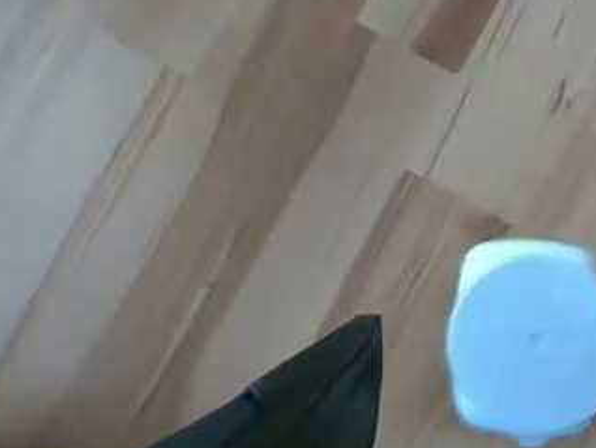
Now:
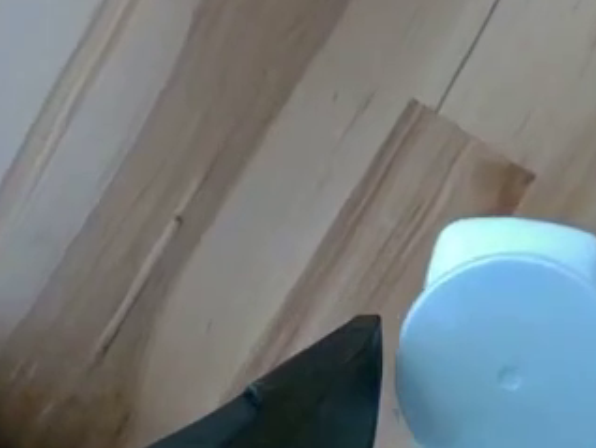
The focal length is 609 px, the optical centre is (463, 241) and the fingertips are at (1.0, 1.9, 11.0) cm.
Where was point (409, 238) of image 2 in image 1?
[412, 284]
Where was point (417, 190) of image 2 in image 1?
[415, 243]
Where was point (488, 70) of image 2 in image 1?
[466, 142]
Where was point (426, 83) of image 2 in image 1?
[415, 156]
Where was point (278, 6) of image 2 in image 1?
[289, 104]
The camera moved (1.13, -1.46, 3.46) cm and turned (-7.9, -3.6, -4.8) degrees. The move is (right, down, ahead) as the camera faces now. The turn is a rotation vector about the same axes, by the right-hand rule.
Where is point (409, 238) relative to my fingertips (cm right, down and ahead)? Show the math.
In image 1: (412, 284)
Lens distortion: small
Corrected for the turn = (412, 284) rotated by (7.9, 3.6, 4.8) degrees = (451, 197)
Parallax in x = 451 - 409 = 42 px
Pixels from centre = 451 - 463 = -12 px
Depth = (focal length * move right - pixels from centre * move ahead) / parallax = (609 * 1.13 - (-12) * 3.46) / 42 = (688.17 - (-41.52)) / 42 = 729.69 / 42 = 17.4 cm
Right of the camera = (x - centre x) * depth / focal length = (409 - 463) * 17.4 / 609 = -1.5 cm
Down from the camera = (y - centre y) * depth / focal length = (238 - 241) * 17.4 / 609 = -0.1 cm
From the fingertips = (right, down, depth) - fingertips = (-1.5, -0.1, 17.4) - (1.0, 1.9, 11.0) = (-2.5, -2.0, 6.4) cm
Between the fingers? no
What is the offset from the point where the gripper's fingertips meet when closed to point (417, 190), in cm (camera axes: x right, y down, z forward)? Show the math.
In image 1: (415, 243)
Lens distortion: small
Corrected for the turn = (415, 243) rotated by (7.9, 3.6, 4.8) degrees = (457, 156)
Parallax in x = 457 - 417 = 40 px
Pixels from centre = 457 - 463 = -6 px
Depth = (focal length * move right - pixels from centre * move ahead) / parallax = (609 * 1.13 - (-6) * 3.46) / 40 = (688.17 - (-20.76)) / 40 = 708.93 / 40 = 17.7 cm
Right of the camera = (x - centre x) * depth / focal length = (417 - 463) * 17.7 / 609 = -1.3 cm
Down from the camera = (y - centre y) * depth / focal length = (190 - 241) * 17.7 / 609 = -1.5 cm
From the fingertips = (right, down, depth) - fingertips = (-1.3, -1.5, 17.7) - (1.0, 1.9, 11.0) = (-2.3, -3.4, 6.7) cm
Between the fingers? no
